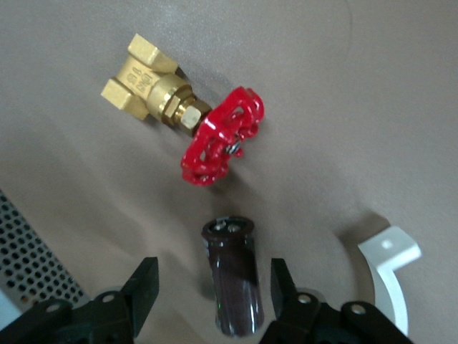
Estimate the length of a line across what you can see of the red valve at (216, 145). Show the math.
Real size ≈ 4.9 cm
Opposite edges: (191, 183), (253, 92)
Apparent size = √((253 - 191)² + (183 - 92)²) = 110 px
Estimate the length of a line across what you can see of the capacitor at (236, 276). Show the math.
Real size ≈ 2.4 cm
Opposite edges: (212, 279), (257, 274)
Apparent size = √((257 - 212)² + (279 - 274)²) = 45 px
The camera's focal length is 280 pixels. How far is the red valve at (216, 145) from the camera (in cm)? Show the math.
Depth = focal length · real size / apparent size = 280 · 4.9 / 110 = 12.5 cm
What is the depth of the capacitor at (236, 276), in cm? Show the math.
Depth = focal length · real size / apparent size = 280 · 2.4 / 45 = 14.9 cm
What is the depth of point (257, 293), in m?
0.147
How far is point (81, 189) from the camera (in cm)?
16.4
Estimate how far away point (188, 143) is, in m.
0.159
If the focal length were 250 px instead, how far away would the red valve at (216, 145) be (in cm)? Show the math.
Depth = focal length · real size / apparent size = 250 · 4.9 / 110 = 11.1 cm
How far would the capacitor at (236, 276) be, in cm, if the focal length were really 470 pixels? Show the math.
Depth = focal length · real size / apparent size = 470 · 2.4 / 45 = 25.1 cm
